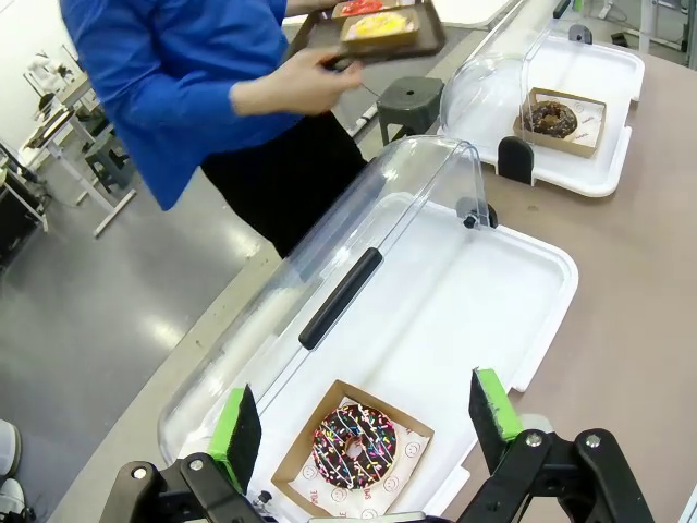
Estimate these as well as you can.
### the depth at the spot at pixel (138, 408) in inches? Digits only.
65.1

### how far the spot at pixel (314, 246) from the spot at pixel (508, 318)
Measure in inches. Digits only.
9.6

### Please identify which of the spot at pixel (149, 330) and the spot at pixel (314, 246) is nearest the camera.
spot at pixel (314, 246)

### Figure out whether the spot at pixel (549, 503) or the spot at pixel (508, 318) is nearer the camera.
spot at pixel (549, 503)

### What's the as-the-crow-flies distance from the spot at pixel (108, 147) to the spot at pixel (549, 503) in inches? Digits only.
143.3

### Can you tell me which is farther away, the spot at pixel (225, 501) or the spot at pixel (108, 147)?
spot at pixel (108, 147)

